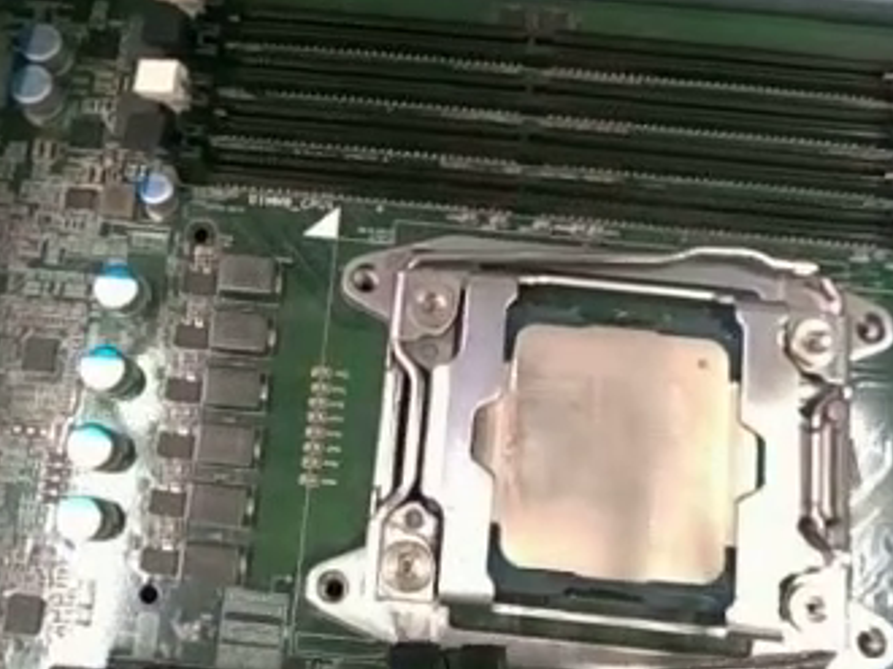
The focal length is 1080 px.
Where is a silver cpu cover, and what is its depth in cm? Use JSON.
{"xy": [623, 456], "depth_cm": 18.6}
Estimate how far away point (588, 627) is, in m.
0.184
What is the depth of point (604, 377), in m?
0.189
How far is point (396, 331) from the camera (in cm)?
19.4
